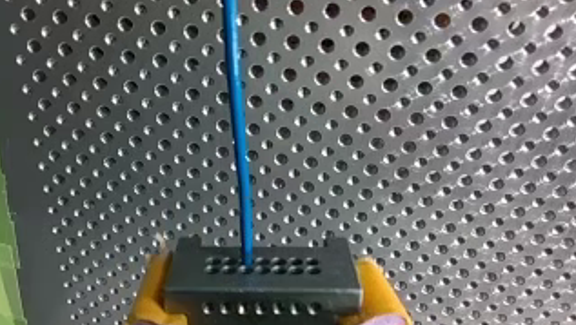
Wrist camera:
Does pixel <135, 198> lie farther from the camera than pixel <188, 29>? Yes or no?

Yes

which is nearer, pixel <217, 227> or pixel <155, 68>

Pixel <155, 68>

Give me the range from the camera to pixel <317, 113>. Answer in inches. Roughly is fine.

14 inches

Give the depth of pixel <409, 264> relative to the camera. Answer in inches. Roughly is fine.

16 inches

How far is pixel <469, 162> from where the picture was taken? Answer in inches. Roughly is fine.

14 inches

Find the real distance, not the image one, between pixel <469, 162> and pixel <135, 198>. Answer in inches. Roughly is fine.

9 inches

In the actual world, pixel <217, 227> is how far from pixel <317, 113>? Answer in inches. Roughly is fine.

5 inches

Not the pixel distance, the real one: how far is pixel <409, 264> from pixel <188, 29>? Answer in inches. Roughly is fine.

9 inches

